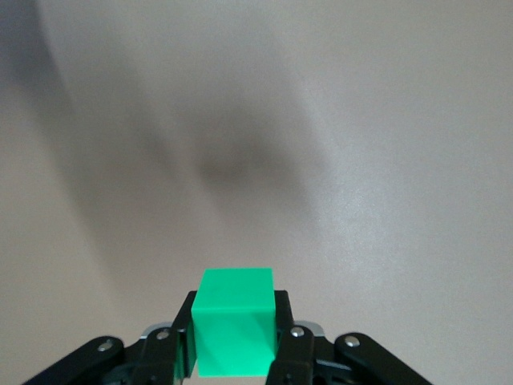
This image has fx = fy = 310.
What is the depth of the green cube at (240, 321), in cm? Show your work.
Actual size: about 3.3 cm
Edges: (193, 323), (275, 321)
Apparent size = sqrt((275 - 193)^2 + (323 - 321)^2) = 82 px
Depth = focal length * actual size / apparent size = 310 * 3.3 / 82 = 12.5 cm
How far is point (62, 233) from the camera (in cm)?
36.1
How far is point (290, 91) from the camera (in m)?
0.304
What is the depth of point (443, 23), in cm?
27.7
